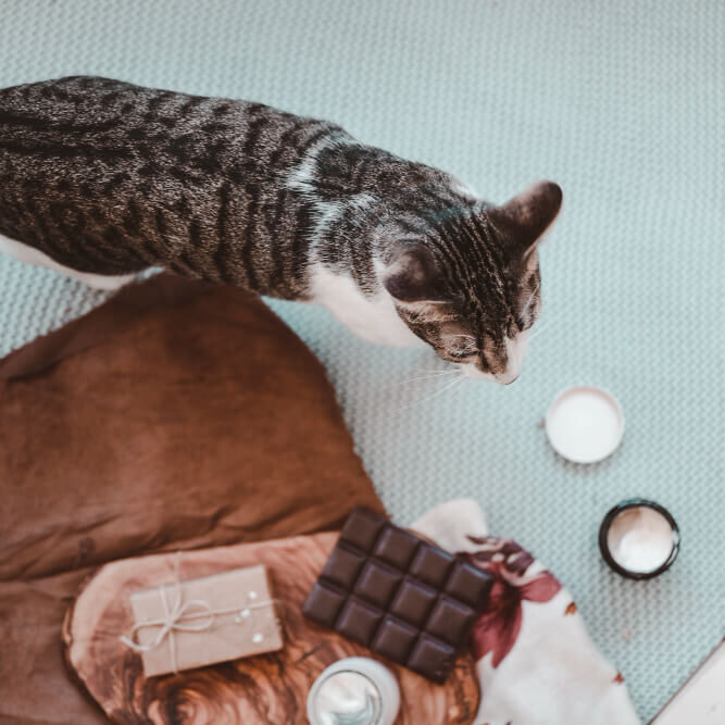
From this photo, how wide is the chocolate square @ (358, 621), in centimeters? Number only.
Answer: 3.0
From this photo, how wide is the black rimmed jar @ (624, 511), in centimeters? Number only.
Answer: 5.5
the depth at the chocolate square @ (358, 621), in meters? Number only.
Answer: 0.802
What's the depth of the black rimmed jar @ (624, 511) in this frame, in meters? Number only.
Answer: 0.828
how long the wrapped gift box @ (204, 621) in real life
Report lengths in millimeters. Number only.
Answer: 102
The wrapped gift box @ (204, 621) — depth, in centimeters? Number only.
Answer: 79.4
